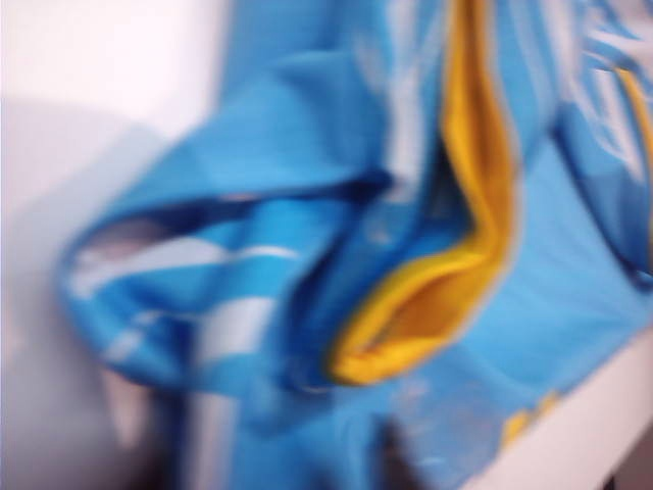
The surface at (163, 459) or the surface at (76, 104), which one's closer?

The surface at (163, 459).

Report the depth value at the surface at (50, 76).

9.8 centimeters.

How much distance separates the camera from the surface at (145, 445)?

10.9 centimeters.

